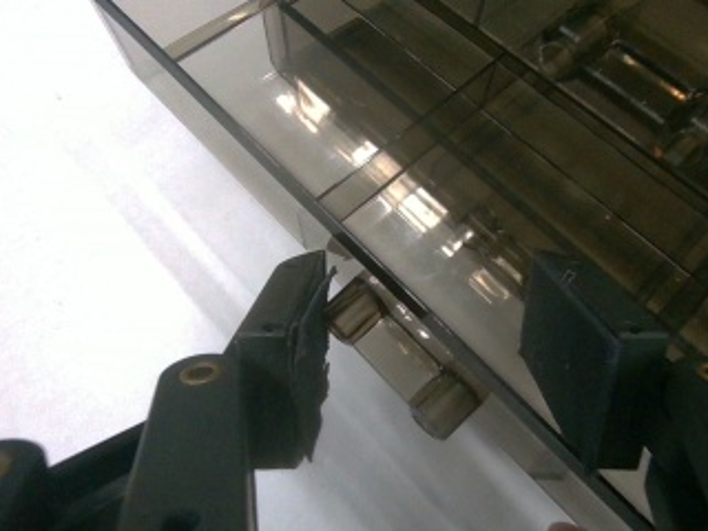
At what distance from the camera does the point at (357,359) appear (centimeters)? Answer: The camera is 14 cm from the point at (357,359).
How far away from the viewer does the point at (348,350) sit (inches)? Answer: I'd say 5 in.
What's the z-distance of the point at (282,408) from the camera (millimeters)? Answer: Looks like 75 mm.
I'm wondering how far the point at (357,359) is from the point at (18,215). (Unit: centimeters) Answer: About 12 cm apart.
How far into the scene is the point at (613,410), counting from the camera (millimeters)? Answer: Maybe 70 mm.
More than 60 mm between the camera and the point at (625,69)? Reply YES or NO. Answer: YES
